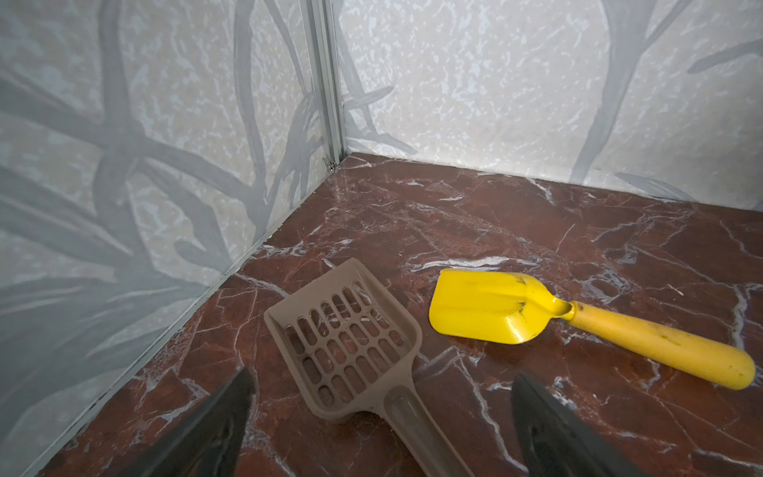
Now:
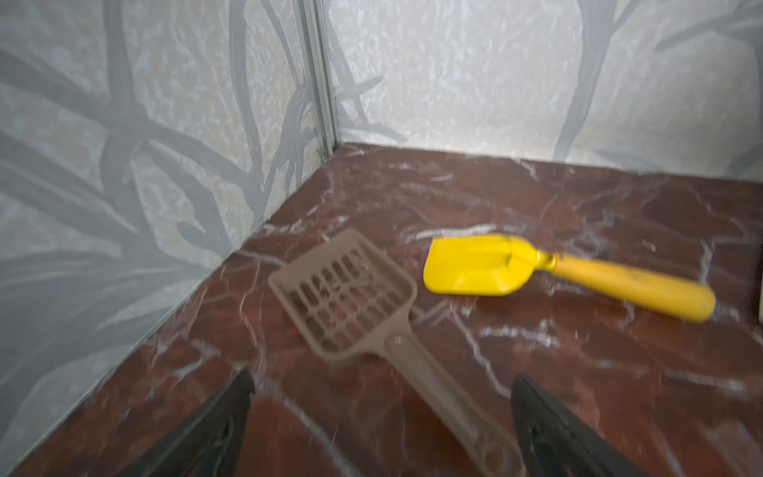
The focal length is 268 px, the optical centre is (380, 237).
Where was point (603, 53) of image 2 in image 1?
[630, 72]
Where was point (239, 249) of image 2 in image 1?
[237, 270]
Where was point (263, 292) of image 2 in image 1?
[259, 325]
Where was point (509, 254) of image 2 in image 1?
[524, 299]
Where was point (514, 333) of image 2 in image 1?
hidden
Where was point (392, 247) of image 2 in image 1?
[396, 278]
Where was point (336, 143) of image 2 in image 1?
[343, 152]
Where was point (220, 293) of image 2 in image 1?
[214, 323]
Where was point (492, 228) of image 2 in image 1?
[505, 260]
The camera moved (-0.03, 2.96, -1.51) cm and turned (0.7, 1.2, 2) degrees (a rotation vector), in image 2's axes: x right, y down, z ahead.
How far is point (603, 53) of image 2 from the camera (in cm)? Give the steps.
Match in image 1: (630, 72)
Lens distortion: small, but non-square pixels can throw off triangulation
Estimated depth ~ 33.7 cm
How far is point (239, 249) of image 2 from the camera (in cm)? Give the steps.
Match in image 1: (237, 270)
Lens distortion: small
Without the rotation = (237, 270) rotated by (-0.7, -1.2, -2) degrees = (231, 279)
Disparity in y = 279 - 249 = 30 px
Pixels from centre = 279 - 237 = 42 px
Depth = (focal length * move down - pixels from centre * move ahead) / disparity = (268 * 2.96 - 42 * (-1.51)) / 30 = (793.28 - (-63.42)) / 30 = 856.7 / 30 = 28.6 cm
